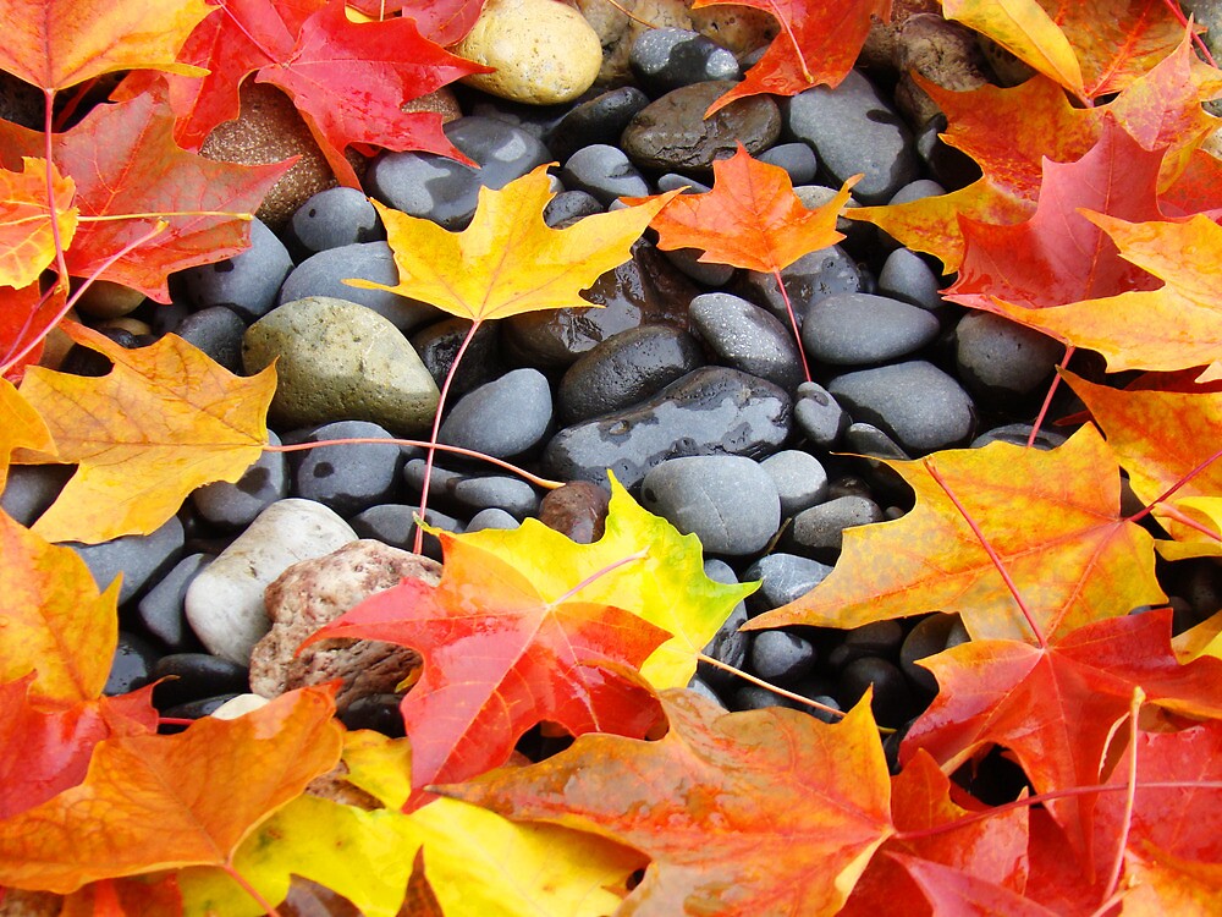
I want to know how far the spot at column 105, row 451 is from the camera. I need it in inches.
~15.4 inches
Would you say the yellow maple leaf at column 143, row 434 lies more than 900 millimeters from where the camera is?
No
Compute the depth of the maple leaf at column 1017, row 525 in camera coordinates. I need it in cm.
~37.5 centimeters
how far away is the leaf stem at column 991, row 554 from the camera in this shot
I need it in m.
~0.355 meters
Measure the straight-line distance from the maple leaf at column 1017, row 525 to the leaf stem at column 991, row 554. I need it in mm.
~24 millimeters
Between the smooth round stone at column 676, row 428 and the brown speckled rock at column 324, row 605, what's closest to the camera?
The brown speckled rock
